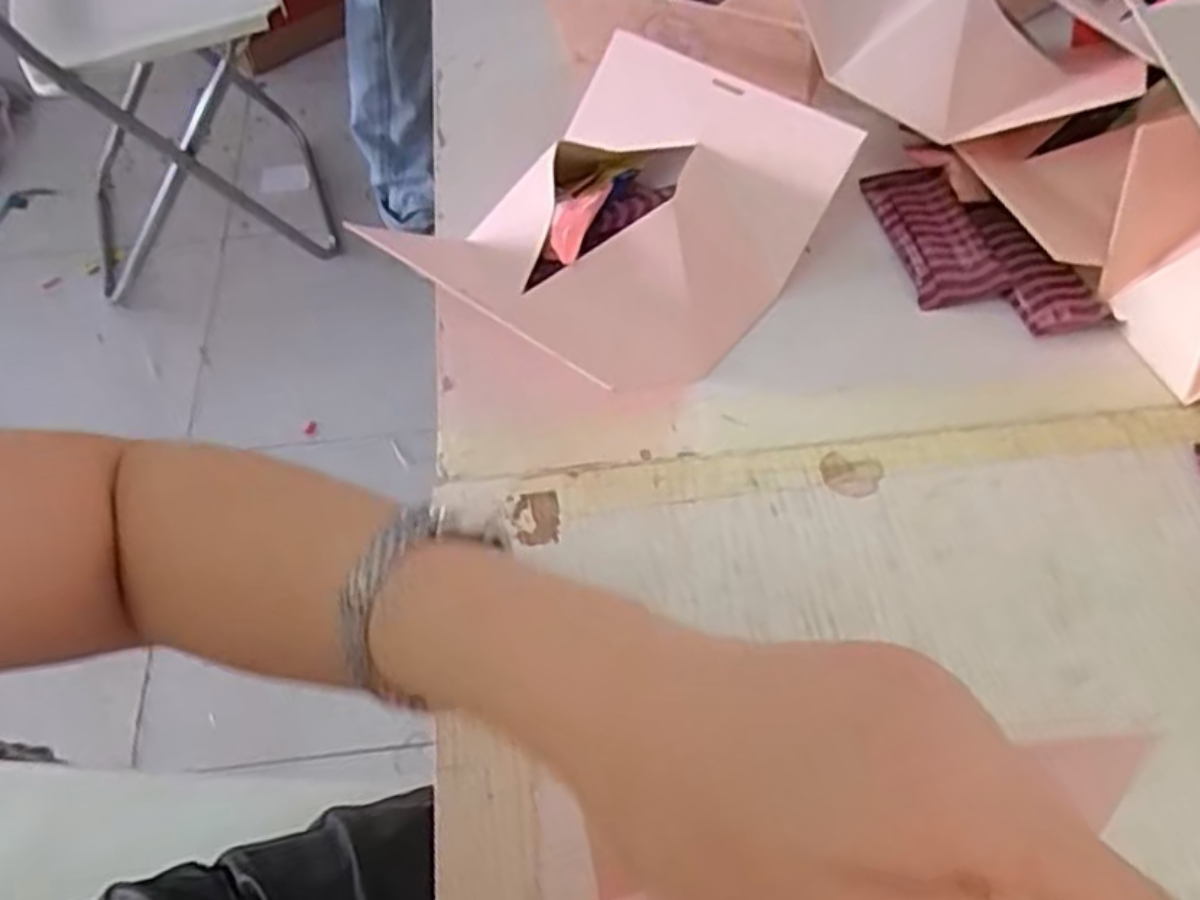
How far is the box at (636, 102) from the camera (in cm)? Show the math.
Opposite edges: (349, 230), (864, 135)
Physical size ≈ 26.0 cm
Size in the image = sqrt((864 - 349)^2 + (230 - 135)^2) = 524 px
Focal length ≈ 900 px
Distance from the camera = focal length * physical size / size in the image = 900 * 26.0 / 524 = 44.7 cm
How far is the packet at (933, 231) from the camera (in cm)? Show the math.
Opposite edges: (901, 170), (969, 303)
Physical size ≈ 7.9 cm
Size in the image = sqrt((969 - 901)^2 + (303 - 170)^2) = 149 px
Distance from the camera = focal length * physical size / size in the image = 900 * 7.9 / 149 = 47.7 cm
